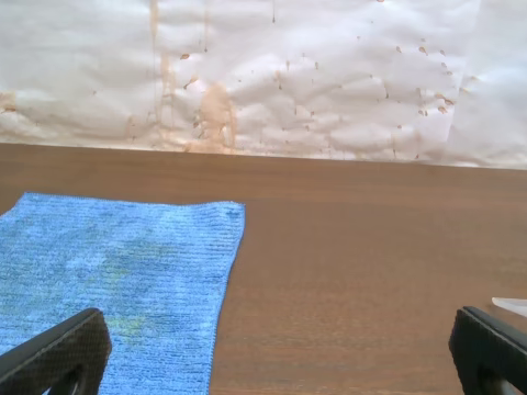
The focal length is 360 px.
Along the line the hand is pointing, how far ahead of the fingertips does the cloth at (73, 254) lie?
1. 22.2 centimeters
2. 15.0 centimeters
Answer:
1.
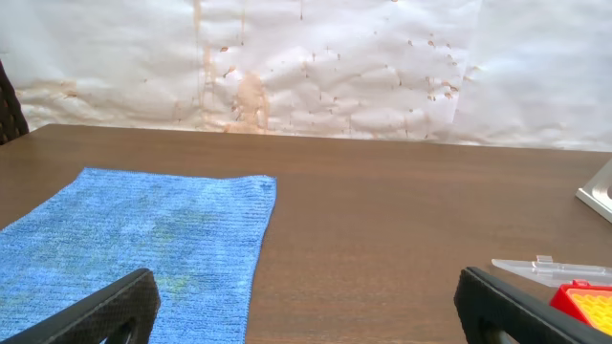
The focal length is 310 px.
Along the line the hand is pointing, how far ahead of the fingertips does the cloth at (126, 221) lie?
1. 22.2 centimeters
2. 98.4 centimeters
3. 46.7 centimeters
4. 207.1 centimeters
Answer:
1.
